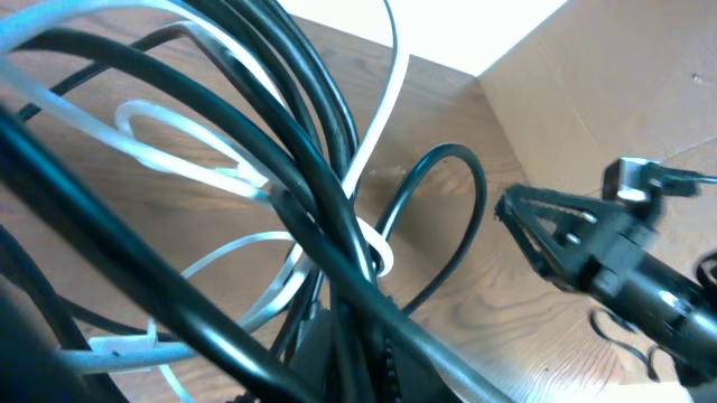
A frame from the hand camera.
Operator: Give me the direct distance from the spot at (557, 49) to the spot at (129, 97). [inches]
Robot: About 34.6 in
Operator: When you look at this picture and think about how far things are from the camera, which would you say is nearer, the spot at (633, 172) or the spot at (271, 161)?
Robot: The spot at (271, 161)
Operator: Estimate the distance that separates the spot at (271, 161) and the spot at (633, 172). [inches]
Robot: About 13.0 in
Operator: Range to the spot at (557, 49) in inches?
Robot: About 33.3 in
